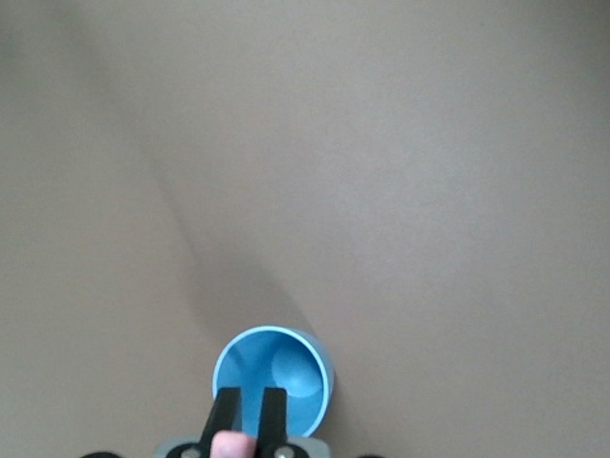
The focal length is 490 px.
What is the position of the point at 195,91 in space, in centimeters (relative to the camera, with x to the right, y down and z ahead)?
(-10.5, -13.2, 47.1)

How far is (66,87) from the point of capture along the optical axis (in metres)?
0.50

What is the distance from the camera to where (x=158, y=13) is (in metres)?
0.49

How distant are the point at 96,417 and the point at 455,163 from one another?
39.0 centimetres

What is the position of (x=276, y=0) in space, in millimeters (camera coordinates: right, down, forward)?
(-27, -217, 470)

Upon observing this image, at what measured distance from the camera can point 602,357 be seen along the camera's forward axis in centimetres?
37.8

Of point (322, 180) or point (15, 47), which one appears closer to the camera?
point (322, 180)

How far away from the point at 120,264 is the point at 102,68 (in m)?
0.20

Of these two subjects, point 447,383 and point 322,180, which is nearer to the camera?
point 447,383

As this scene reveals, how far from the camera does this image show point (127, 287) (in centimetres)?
45.1

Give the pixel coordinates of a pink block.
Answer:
(231,449)

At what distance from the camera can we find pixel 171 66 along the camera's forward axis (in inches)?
18.86

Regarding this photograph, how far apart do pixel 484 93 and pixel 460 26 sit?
6.6cm

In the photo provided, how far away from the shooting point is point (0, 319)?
47.0cm

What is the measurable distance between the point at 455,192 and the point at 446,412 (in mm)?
178

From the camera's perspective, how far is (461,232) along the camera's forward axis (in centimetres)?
40.9

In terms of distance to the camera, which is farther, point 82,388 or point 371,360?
point 82,388

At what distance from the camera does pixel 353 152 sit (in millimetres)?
435
